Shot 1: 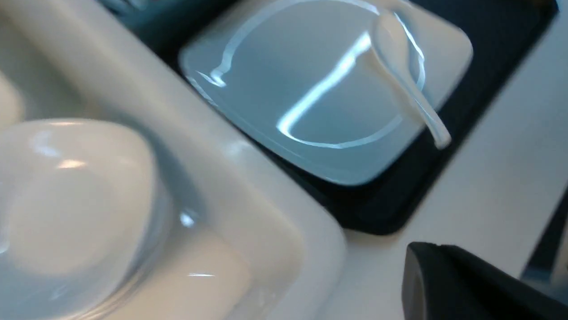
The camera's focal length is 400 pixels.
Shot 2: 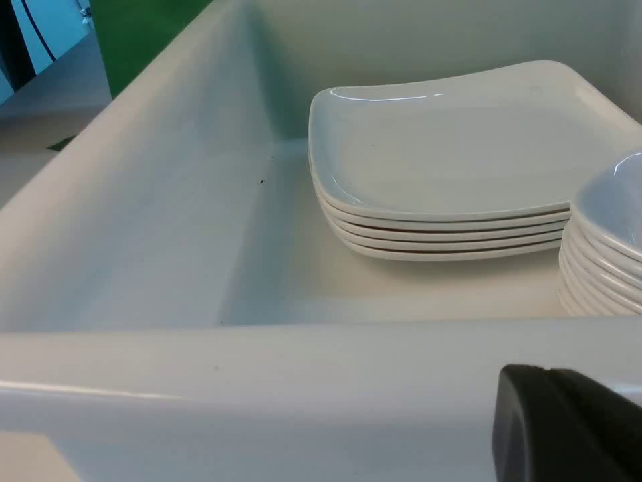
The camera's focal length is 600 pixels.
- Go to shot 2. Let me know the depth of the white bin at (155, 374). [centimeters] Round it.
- 16 cm
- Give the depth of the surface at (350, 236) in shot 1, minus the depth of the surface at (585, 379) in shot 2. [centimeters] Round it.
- 24 cm
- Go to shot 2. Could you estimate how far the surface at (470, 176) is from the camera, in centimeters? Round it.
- 43 cm
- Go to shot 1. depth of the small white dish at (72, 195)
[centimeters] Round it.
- 25 cm
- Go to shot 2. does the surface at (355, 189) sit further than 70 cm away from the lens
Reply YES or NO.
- NO
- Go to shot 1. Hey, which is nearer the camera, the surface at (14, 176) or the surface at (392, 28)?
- the surface at (14, 176)
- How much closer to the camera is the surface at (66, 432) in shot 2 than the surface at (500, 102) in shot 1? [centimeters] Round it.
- 25 cm
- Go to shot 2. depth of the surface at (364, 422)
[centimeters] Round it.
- 14 cm
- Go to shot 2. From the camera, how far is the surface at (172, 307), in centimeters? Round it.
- 32 cm
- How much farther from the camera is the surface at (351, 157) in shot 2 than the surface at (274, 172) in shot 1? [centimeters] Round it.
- 25 cm
